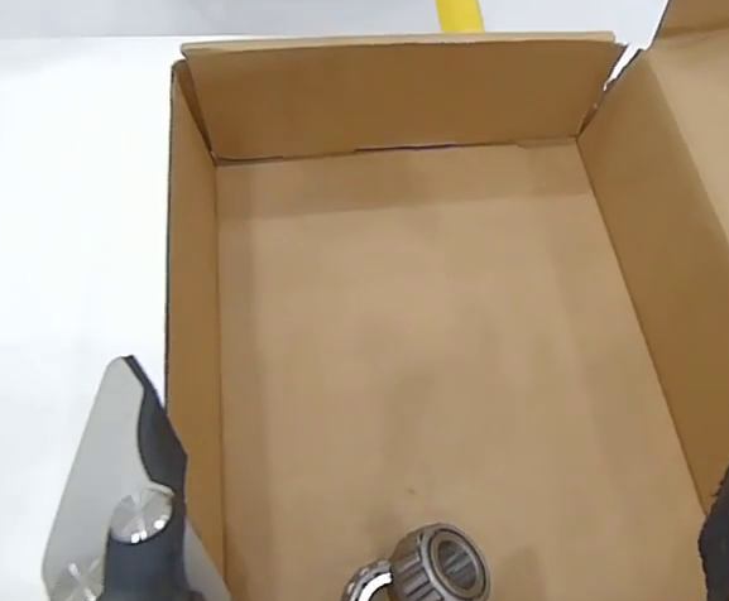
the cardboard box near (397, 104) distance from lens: 0.307 meters
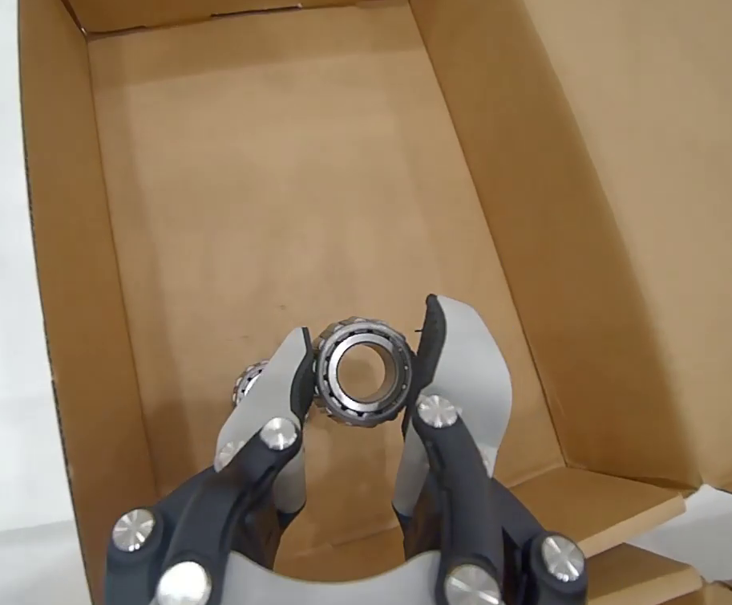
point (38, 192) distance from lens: 0.130 meters
